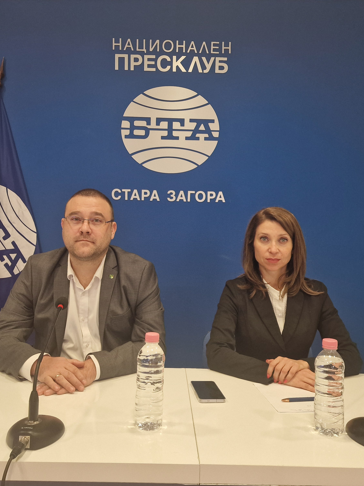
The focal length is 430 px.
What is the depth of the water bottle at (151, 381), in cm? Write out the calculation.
Edges: (152, 332), (147, 430)
True span across the view ≈ 22.6 cm
Span in the image = √((152 − 147)² + (430 − 332)²) = 98 px
Distance from the camera = focal length × true span ÷ span in the image = 430 × 22.6 ÷ 98 = 99.2 cm
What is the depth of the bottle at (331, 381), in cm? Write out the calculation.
Edges: (329, 338), (328, 436)
True span across the view ≈ 22.2 cm
Span in the image = √((329 − 328)² + (436 − 338)²) = 98 px
Distance from the camera = focal length × true span ÷ span in the image = 430 × 22.2 ÷ 98 = 97.4 cm
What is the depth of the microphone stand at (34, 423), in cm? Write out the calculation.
Edges: (66, 298), (12, 447)
True span across the view ≈ 35.9 cm
Span in the image = √((66 − 12)² + (447 − 298)²) = 158 px
Distance from the camera = focal length × true span ÷ span in the image = 430 × 35.9 ÷ 158 = 97.7 cm
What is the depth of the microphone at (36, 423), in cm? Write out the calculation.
Edges: (65, 299), (12, 448)
True span across the view ≈ 35.9 cm
Span in the image = √((65 − 12)² + (448 − 299)²) = 158 px
Distance from the camera = focal length × true span ÷ span in the image = 430 × 35.9 ÷ 158 = 97.7 cm
